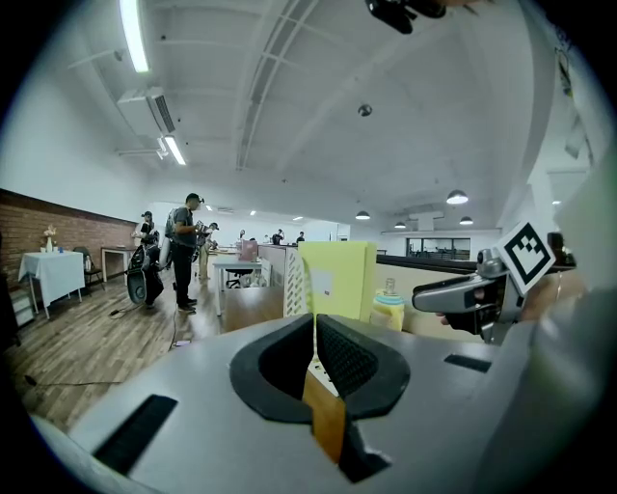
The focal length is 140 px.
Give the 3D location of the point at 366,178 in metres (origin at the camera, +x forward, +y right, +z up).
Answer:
(4.862, 2.063, 2.480)

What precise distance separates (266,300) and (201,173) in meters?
5.123

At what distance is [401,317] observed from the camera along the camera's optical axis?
0.378 meters

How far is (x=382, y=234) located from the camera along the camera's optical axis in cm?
603.3

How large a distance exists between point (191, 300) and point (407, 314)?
2881mm

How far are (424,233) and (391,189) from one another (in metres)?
2.491

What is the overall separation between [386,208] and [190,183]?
8.042 meters

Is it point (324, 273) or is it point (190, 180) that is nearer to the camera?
point (324, 273)

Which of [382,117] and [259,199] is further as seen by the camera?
[259,199]

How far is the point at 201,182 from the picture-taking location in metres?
3.814

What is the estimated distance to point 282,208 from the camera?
508.1cm

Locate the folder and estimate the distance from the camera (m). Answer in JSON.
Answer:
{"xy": [337, 280], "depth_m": 0.290}

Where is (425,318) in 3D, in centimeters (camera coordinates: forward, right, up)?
(41.3, 41.6, -26.5)

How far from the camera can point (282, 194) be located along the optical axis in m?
4.962

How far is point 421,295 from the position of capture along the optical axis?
16.1 centimetres

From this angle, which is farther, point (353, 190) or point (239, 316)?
point (353, 190)

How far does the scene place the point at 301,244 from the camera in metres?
0.388

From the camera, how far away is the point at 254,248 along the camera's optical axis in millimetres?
2207
